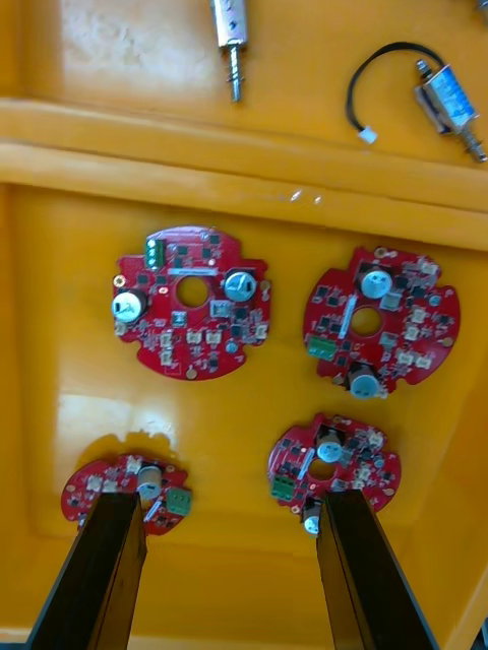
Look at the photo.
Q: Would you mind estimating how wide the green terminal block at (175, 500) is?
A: 0.7 inches.
